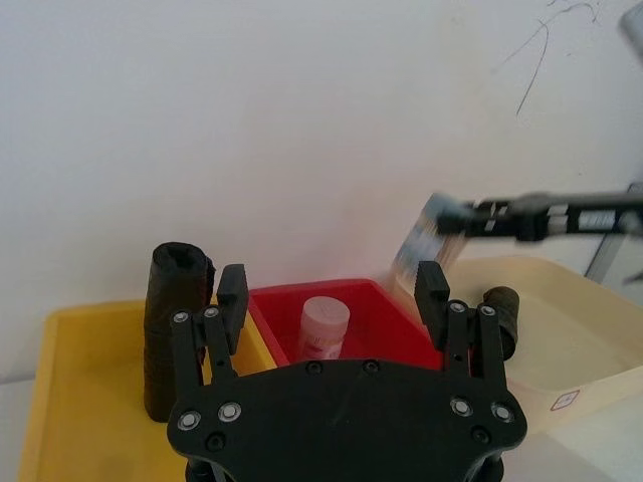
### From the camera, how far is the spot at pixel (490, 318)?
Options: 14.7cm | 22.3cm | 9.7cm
14.7cm

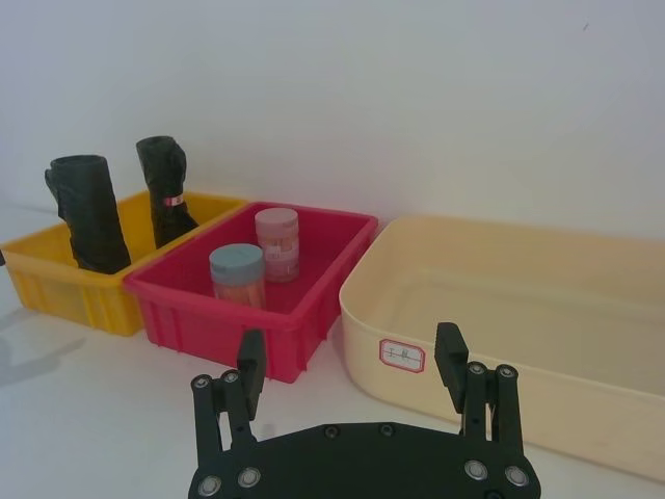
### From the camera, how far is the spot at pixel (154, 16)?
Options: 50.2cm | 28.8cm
50.2cm

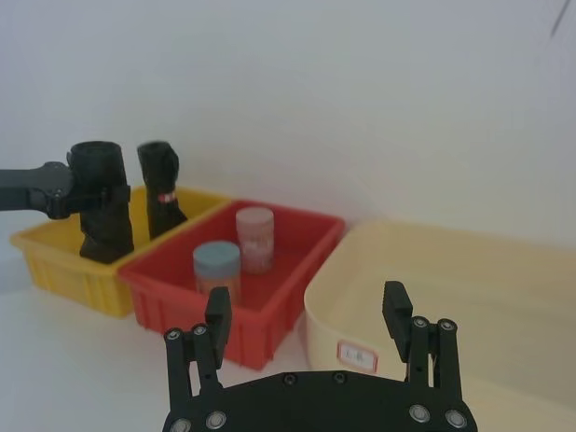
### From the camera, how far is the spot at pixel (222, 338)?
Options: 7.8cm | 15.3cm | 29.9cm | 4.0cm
15.3cm

